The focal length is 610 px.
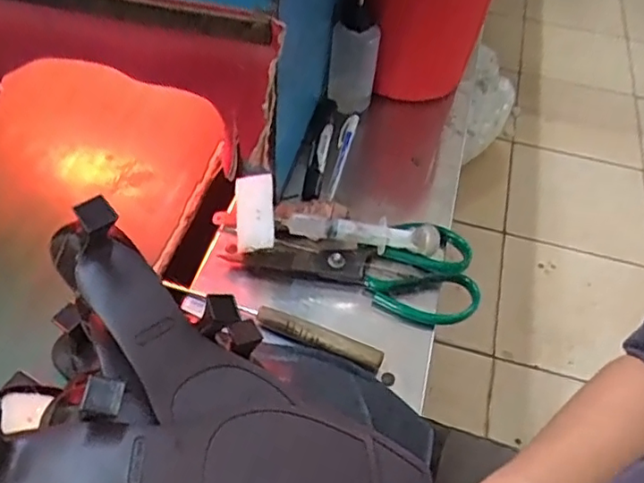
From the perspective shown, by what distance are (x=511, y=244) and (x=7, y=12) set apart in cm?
142.0

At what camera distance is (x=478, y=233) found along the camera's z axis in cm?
166.3

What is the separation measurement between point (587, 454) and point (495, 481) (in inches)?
2.11

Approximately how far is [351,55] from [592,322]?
3.834 ft

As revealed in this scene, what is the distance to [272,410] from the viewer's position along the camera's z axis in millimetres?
373

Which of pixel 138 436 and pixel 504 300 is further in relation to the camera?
pixel 504 300

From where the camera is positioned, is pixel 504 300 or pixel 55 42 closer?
pixel 55 42

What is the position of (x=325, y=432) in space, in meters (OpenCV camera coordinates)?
(0.002, 0.120, 0.381)

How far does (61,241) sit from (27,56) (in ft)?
0.654

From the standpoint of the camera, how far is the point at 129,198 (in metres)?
0.576

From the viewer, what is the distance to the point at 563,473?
29.4 centimetres

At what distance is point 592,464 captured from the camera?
11.69 inches

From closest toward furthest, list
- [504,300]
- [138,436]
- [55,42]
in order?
[138,436] < [55,42] < [504,300]

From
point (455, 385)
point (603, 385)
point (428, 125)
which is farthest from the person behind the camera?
point (455, 385)

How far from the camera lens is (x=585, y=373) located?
1.432 meters

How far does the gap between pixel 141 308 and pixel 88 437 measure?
0.272 ft

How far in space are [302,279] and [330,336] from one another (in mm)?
67

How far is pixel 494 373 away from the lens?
1.388 meters

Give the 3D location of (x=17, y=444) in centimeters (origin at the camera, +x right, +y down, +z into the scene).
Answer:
(-15.4, 10.3, 30.2)

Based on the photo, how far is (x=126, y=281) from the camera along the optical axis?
37.1 centimetres

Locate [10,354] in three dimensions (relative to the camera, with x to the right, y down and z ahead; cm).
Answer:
(-24.0, 8.7, 45.9)

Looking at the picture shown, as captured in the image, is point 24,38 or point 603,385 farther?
point 24,38

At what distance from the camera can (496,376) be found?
1.386 metres
